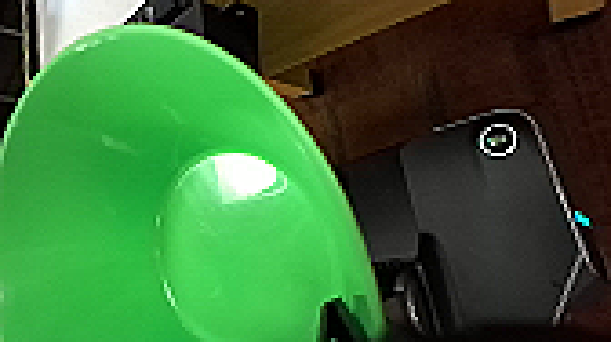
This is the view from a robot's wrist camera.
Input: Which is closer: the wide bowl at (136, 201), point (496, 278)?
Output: the wide bowl at (136, 201)
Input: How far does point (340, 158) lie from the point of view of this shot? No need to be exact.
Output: ~107 cm
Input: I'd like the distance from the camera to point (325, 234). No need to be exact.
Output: ~15 cm
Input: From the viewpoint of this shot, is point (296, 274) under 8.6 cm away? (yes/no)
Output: no
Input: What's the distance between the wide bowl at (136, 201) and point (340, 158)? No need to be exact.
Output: ~91 cm
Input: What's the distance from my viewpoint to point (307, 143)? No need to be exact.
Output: ~10 cm
